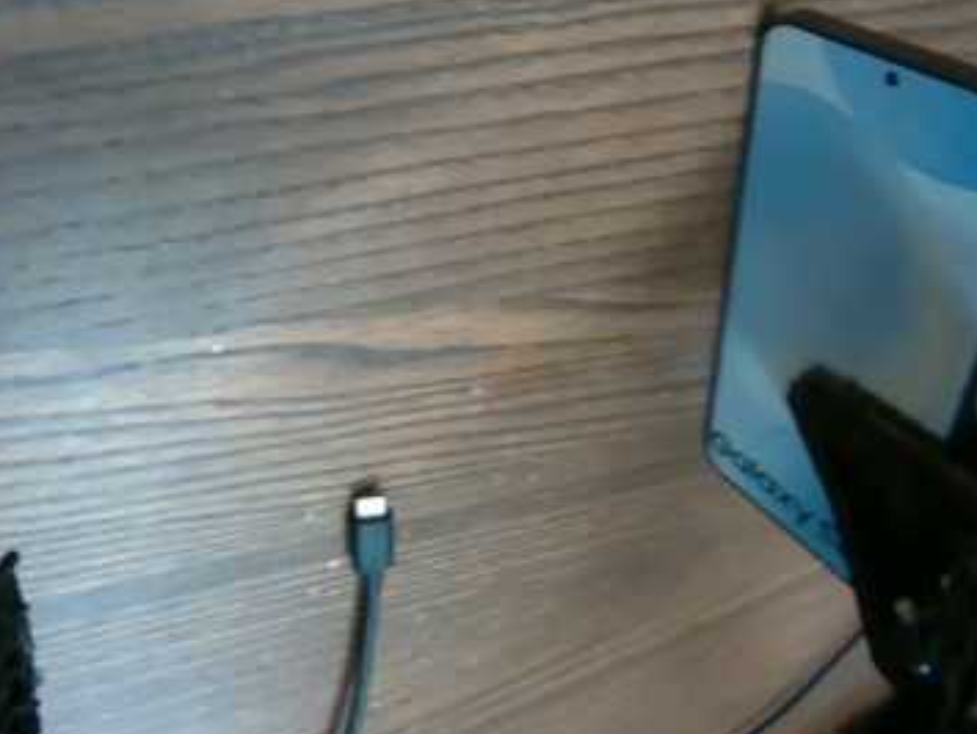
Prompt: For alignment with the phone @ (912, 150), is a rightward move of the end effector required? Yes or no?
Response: Yes.

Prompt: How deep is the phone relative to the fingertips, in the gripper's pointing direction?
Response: 12.3 centimetres.

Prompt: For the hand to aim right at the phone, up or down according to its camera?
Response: Up.

